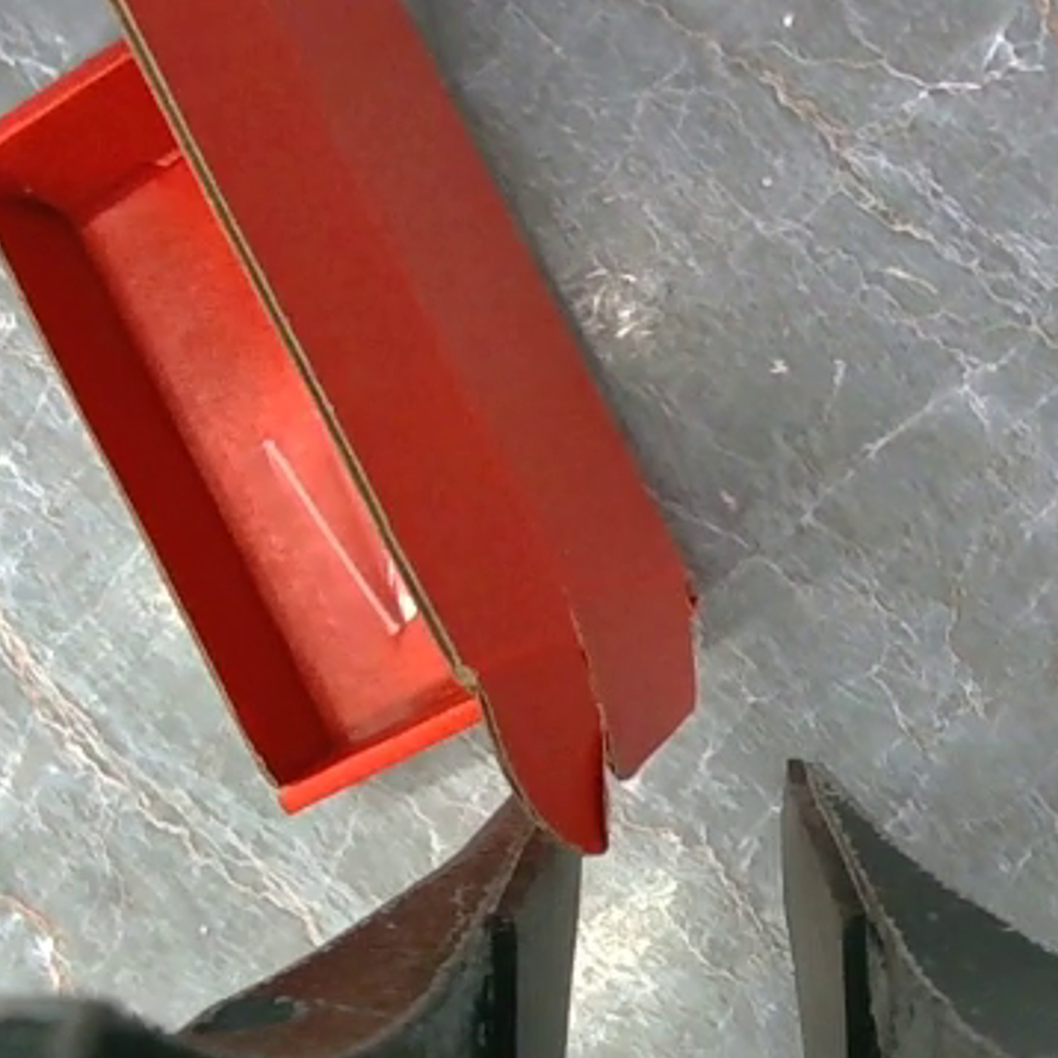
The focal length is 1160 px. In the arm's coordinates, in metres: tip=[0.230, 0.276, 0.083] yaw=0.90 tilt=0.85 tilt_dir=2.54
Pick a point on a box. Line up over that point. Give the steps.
Box: at (317, 548)
Where the gripper would land: (710, 730)
Gap right in the picture ≈ -0.075 m
Gap up in the picture ≈ 0.035 m
Picture right, in the arm's axes = (cos(yaw), sin(yaw)) = (cos(0.90), sin(0.90)) = (0.622, 0.783)
Picture up, in the arm's axes = (-sin(yaw), cos(yaw)) = (-0.783, 0.622)
Move = gap right × picture right + gap up × picture up = -0.075 × (0.622, 0.783) + 0.035 × (-0.783, 0.622) = (-0.074, -0.037) m
Target = tip + move = (0.230, 0.276) + (-0.074, -0.037) = (0.156, 0.239) m
Distance to move = √((-0.074)² + (-0.037)²) = 0.083 m
Lined up before the move (within 0.02 m)? 0.083 ≥ 0.02, so no
